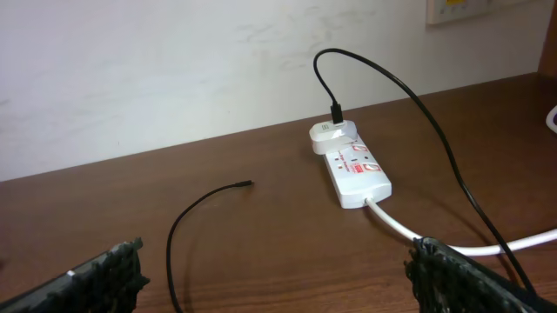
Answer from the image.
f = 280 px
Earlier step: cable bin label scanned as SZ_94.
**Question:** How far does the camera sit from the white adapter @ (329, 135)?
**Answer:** It's 41.4 cm away.

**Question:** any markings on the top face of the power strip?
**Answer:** Yes, it has red markings on its white face.

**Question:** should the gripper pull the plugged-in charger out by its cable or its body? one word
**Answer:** Body

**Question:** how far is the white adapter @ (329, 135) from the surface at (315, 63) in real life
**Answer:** I get 20.9 cm.

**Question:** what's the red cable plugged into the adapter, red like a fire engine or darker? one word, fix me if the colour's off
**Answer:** Black

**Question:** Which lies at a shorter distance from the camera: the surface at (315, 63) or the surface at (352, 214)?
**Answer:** The surface at (352, 214) is closer to the camera.

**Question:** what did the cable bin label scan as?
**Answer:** It scanned as SZ_94

